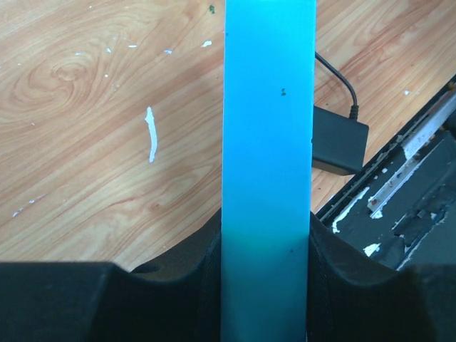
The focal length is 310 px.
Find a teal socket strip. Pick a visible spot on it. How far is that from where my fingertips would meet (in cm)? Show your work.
Where the fingertips would meet: pixel (266, 212), depth ≈ 14.9 cm
Teal socket strip: pixel (270, 25), depth ≈ 10.2 cm
Ahead = object depth - fingertip depth = 10.2 - 14.9 = -4.7 cm
Right of the fingertips ≈ 0.1 cm
Down from the fingertips ≈ -6.8 cm
Distance = sqrt(ahead^2 + right^2 + down^2) = sqrt((-4.7)^2 + 0.1^2 + (-6.8)^2) = 8.3 cm
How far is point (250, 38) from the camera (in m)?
0.102
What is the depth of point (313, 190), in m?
0.221
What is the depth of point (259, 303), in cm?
10.5
